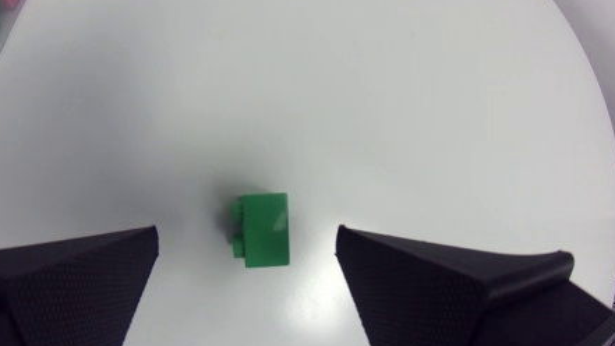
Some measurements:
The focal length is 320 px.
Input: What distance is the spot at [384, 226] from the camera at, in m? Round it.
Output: 0.18 m
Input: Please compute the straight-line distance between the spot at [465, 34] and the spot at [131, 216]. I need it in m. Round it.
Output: 0.26 m
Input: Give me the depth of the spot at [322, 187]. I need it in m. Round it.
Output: 0.17 m
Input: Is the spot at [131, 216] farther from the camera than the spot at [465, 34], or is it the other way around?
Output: The spot at [465, 34]
